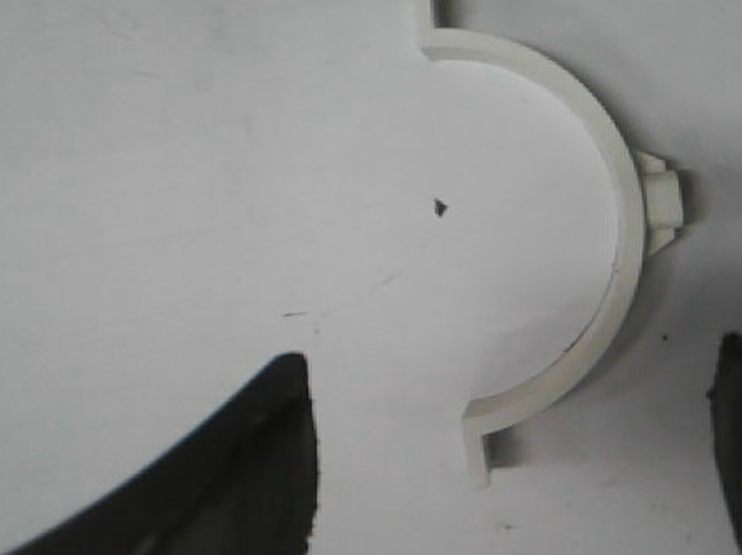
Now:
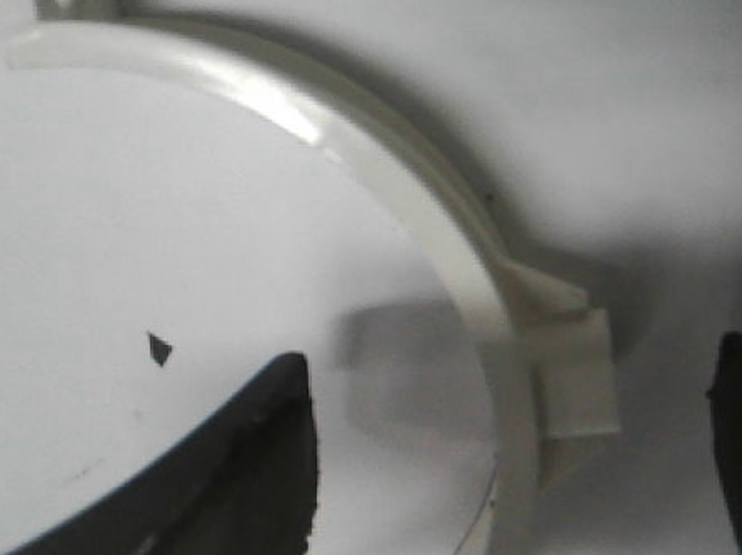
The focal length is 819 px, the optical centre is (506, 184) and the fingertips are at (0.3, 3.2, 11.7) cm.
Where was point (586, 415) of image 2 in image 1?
[667, 217]
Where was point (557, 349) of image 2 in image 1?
[653, 186]
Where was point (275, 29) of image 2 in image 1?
[523, 41]
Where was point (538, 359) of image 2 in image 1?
[645, 190]
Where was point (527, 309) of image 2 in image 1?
[639, 169]
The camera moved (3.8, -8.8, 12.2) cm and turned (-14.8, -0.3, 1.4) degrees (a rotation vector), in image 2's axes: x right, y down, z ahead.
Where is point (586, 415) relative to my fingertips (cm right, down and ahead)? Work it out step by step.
In image 1: (667, 217)
Lens distortion: small
With the camera's turn undone = (667, 217) rotated by (14.8, 0.3, -1.4) degrees = (674, -2)
Shift in y = -2 − 415 = -417 px
Pixels from centre = -2 − 184 = -186 px
Depth = (focal length × move down − pixels from centre × move ahead) / shift = (819 × (-8.8) − (-186) × 12.2) / (-417) = (-7207.2 − (-2269.2)) / (-417) = -4938 / (-417) = 11.8 cm
Right of the camera = (x − centre x) × depth / focal length = (586 − 506) × 11.8 / 819 = 1.2 cm
Down from the camera = (y − centre y) × depth / focal length = (415 − 184) × 11.8 / 819 = 3.3 cm
From the fingertips = (right, down, depth) − fingertips = (1.2, 3.3, 11.8) − (0.3, 3.2, 11.7) = (0.9, 0.1, 0.1) cm
Between the fingers? yes
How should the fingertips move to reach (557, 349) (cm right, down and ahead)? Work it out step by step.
In image 1: (653, 186)
Lens distortion: small
With the camera's turn undone = (653, 186) rotated by (14.8, 0.3, -1.4) degrees = (660, -34)
Shift in y = -34 − 349 = -383 px
Pixels from centre = -34 − 184 = -218 px
Depth = (focal length × move down − pixels from centre × move ahead) / shift = (819 × (-8.8) − (-218) × 12.2) / (-383) = (-7207.2 − (-2659.6)) / (-383) = -4547.6 / (-383) = 11.9 cm
Right of the camera = (x − centre x) × depth / focal length = (557 − 506) × 11.9 / 819 = 0.7 cm
Down from the camera = (y − centre y) × depth / focal length = (349 − 184) × 11.9 / 819 = 2.4 cm
From the fingertips = (right, down, depth) − fingertips = (0.7, 2.4, 11.9) − (0.3, 3.2, 11.7) = (0.4, -0.8, 0.2) cm
Between the fingers? maybe
